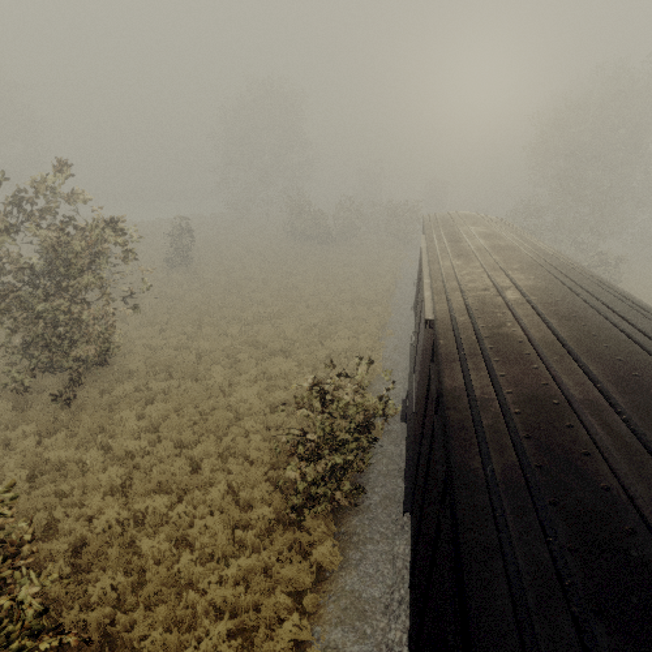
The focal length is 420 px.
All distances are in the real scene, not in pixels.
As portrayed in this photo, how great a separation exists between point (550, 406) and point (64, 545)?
9006 mm

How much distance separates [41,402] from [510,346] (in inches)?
557

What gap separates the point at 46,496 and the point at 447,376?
33.4 feet

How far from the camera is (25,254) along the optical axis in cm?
3142

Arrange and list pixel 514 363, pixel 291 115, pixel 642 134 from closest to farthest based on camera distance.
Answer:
1. pixel 514 363
2. pixel 642 134
3. pixel 291 115

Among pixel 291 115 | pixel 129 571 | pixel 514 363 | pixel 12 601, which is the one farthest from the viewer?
pixel 291 115

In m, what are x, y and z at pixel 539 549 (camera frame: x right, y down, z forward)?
(1.13, 1.18, 2.05)

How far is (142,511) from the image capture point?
928 cm

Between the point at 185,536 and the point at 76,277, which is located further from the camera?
the point at 76,277

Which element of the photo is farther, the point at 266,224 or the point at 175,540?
the point at 266,224

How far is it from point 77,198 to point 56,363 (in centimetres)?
456

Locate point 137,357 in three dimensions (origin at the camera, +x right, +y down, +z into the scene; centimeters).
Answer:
(-679, 121, 1567)

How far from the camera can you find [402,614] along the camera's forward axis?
21.3 feet

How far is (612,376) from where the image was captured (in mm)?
3581

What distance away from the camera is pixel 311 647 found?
6.41m

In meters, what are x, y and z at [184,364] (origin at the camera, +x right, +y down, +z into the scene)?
(-5.09, 1.44, 15.52)

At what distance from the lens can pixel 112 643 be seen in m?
6.82

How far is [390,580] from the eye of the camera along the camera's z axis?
717 centimetres

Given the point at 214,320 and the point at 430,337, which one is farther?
the point at 214,320

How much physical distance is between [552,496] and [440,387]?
1699 millimetres

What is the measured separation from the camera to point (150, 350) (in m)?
17.1
